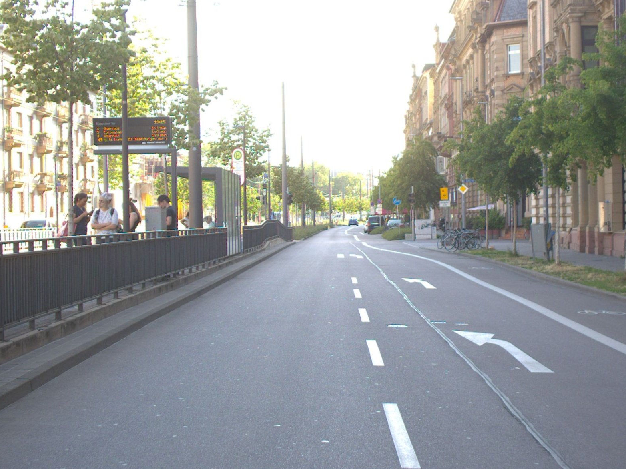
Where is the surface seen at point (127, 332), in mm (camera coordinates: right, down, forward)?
(-2253, 1184, 16652)

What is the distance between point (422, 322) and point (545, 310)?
3.69 metres

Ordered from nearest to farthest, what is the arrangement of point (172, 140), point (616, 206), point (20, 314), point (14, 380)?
point (14, 380)
point (20, 314)
point (172, 140)
point (616, 206)

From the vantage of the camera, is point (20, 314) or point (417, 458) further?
point (20, 314)

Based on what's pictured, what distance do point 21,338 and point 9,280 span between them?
74cm

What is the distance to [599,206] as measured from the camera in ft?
170

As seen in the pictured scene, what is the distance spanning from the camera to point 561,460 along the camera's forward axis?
8916 mm

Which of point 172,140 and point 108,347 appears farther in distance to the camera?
point 172,140

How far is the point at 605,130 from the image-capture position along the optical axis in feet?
99.0

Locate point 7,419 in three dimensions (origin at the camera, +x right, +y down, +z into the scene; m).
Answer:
(-2.29, 1.38, 10.29)

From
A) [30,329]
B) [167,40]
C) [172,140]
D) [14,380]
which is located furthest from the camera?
[167,40]

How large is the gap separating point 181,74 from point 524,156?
13.3 metres

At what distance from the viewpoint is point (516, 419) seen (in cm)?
1084

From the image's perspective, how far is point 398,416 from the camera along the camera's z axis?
35.8 feet

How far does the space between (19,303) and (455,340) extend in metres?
6.30

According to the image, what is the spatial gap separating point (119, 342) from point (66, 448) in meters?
6.81

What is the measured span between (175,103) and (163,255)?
30.7 feet

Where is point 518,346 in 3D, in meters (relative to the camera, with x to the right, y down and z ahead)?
(2.55, 1.38, 17.06)

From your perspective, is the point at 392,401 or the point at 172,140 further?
the point at 172,140

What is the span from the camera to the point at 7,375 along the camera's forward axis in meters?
12.1

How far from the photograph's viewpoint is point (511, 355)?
1588cm

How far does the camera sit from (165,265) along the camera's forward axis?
2444 centimetres

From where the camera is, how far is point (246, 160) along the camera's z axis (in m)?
49.6
